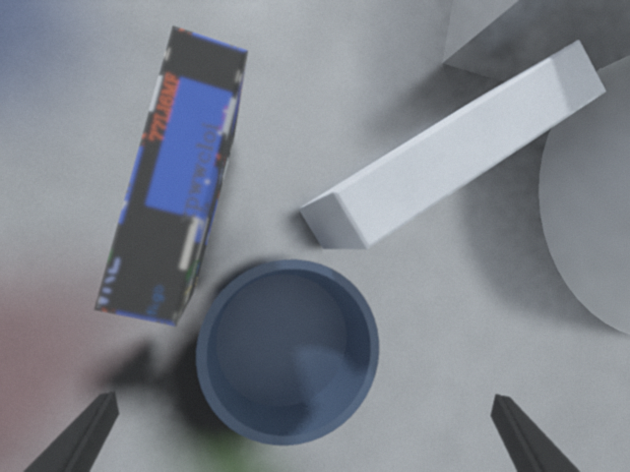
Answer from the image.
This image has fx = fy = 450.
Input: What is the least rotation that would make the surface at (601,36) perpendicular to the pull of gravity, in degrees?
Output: 90°.
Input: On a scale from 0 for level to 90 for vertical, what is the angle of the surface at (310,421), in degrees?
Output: 83°.
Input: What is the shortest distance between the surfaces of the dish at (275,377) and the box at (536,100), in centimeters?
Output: 0.6cm.
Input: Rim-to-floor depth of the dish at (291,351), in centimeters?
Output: 1.8cm.
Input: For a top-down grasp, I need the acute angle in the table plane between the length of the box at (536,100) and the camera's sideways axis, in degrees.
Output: 32°.
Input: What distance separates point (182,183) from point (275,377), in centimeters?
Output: 8.9cm.
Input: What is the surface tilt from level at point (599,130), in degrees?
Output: 88°.
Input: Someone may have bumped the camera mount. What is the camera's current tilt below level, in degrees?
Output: 78°.
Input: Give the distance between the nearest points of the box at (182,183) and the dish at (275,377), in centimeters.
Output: 0.6cm.
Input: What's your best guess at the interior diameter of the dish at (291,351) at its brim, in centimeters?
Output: 5.0cm.
